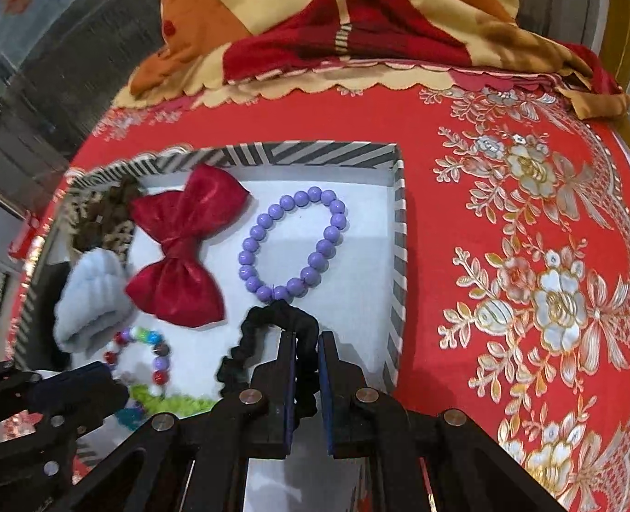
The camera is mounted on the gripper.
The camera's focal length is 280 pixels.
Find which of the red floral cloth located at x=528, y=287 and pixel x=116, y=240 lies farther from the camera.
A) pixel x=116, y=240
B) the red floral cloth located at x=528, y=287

A

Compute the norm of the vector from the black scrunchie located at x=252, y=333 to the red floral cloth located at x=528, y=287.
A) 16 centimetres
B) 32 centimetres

A

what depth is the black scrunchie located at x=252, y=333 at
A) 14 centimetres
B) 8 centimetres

A

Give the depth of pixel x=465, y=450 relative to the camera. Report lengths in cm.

5 centimetres

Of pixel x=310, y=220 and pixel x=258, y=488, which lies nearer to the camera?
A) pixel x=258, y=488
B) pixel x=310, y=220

A

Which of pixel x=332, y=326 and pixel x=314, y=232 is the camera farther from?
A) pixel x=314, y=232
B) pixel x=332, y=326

A

